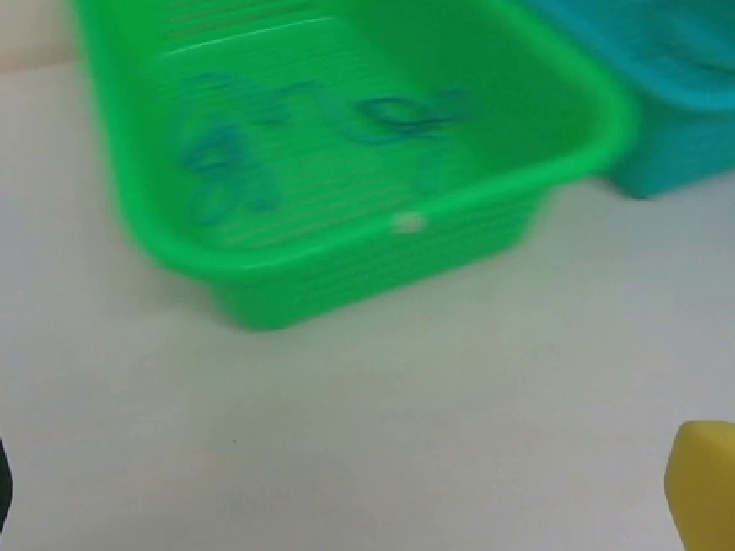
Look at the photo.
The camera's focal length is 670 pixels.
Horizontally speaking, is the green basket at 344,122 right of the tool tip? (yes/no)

yes

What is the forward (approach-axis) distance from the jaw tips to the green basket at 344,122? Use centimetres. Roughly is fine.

40 centimetres

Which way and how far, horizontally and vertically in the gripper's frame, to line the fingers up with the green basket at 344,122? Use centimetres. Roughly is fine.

right by 1 centimetre, down by 8 centimetres

